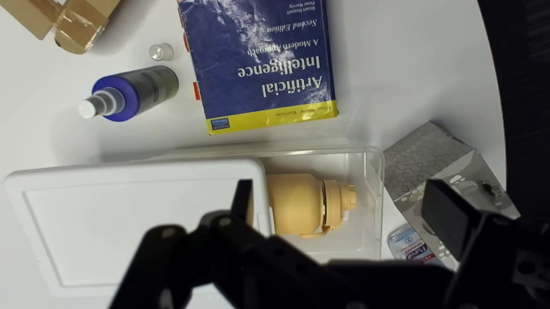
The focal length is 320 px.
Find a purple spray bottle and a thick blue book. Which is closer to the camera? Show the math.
Purple spray bottle: at (137, 92), depth ≈ 33.7 cm
Thick blue book: at (262, 64), depth ≈ 40.9 cm
Comparison: 33.7 < 40.9
Closer: purple spray bottle
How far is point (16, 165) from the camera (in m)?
0.525
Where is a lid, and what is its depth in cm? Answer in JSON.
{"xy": [108, 228], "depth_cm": 40.2}
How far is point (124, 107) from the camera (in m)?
0.336
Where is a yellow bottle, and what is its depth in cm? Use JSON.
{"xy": [296, 203], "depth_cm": 45.6}
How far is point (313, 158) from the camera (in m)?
0.509
